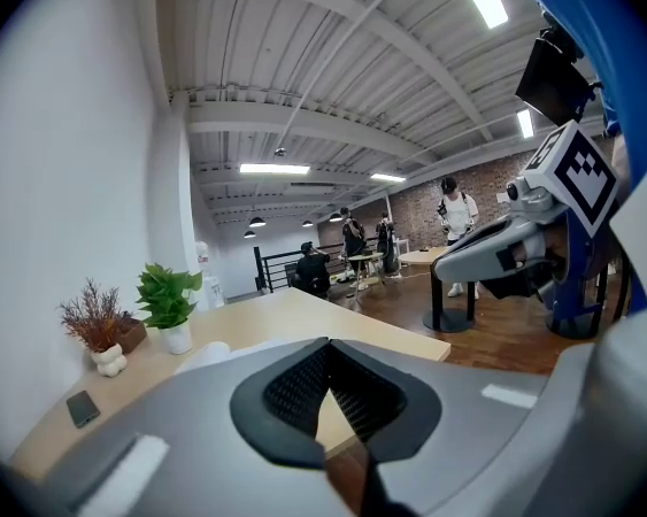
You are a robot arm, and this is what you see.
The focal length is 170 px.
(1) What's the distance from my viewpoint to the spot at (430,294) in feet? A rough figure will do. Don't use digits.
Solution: eight feet
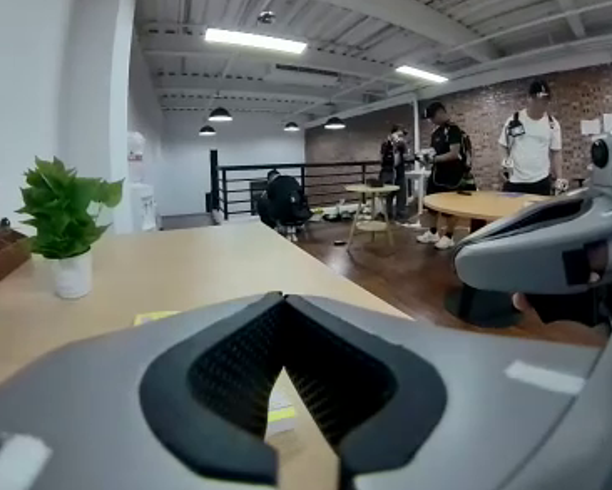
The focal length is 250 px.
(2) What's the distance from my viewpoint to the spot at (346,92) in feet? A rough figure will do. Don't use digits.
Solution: fifteen feet
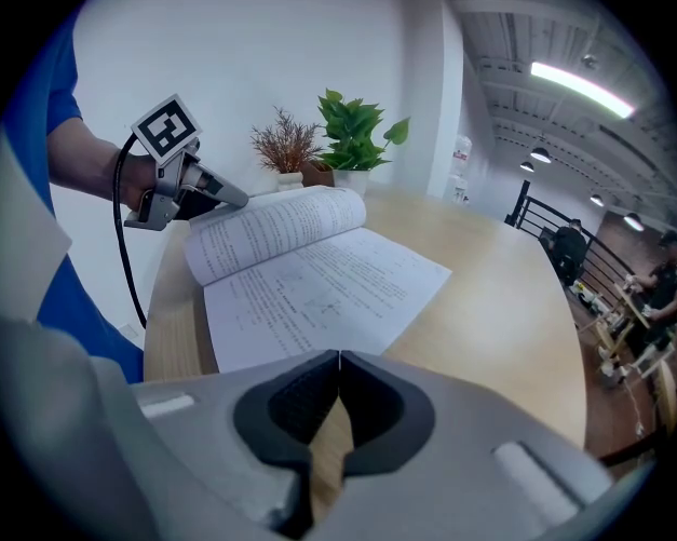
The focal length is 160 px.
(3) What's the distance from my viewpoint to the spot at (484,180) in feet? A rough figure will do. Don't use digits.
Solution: ten feet
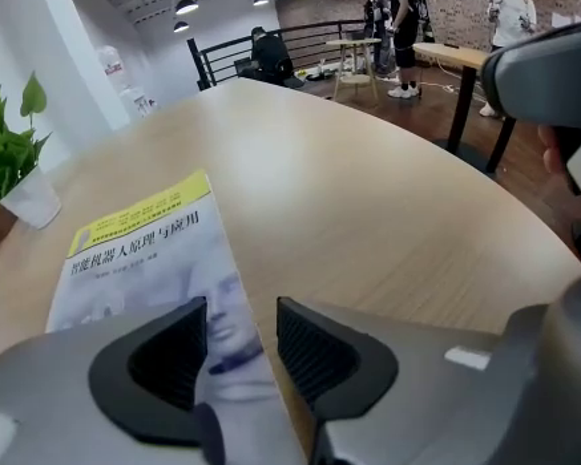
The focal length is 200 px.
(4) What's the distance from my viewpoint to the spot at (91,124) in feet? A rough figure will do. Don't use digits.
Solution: two feet
